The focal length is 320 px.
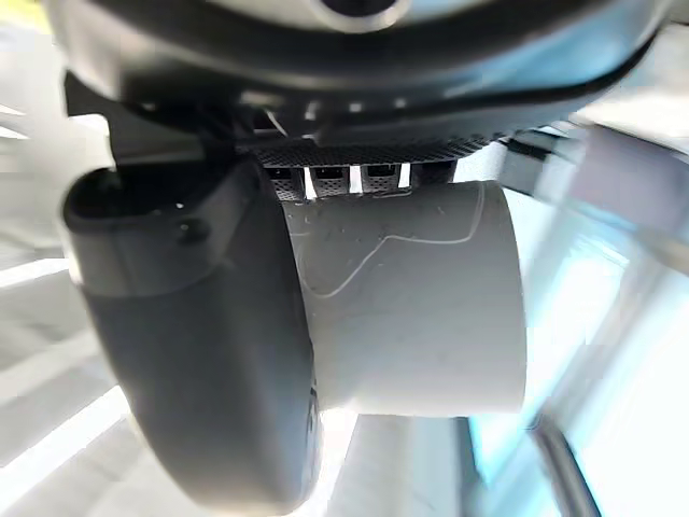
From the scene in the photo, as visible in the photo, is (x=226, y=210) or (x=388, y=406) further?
(x=388, y=406)

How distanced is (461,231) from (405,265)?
18 mm

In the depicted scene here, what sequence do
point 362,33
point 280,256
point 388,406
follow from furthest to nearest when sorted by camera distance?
point 388,406, point 280,256, point 362,33

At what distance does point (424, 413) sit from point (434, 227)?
51 millimetres

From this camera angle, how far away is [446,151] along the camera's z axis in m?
0.081

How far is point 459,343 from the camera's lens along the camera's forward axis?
84 mm

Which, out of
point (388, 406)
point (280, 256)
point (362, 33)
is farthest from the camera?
point (388, 406)

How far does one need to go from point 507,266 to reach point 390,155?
0.135 feet

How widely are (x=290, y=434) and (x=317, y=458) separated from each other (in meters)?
0.021

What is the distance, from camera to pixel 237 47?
42mm

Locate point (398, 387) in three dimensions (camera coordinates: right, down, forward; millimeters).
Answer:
(13, 32, 86)

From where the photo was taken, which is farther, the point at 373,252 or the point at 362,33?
the point at 373,252

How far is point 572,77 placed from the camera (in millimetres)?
53

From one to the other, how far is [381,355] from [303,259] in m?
0.033

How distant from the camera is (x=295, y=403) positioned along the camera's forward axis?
0.070m

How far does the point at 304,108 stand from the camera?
52mm

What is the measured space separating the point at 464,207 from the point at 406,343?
0.041 m

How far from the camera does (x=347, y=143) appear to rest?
6.7 centimetres

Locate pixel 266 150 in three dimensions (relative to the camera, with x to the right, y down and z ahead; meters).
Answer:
(-0.019, -0.026, 0.073)

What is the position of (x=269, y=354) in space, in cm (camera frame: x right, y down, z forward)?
(-1.5, 1.7, 6.1)

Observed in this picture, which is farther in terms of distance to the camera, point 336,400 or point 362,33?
point 336,400

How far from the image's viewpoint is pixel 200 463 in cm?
6.3

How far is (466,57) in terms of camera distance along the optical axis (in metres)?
0.046
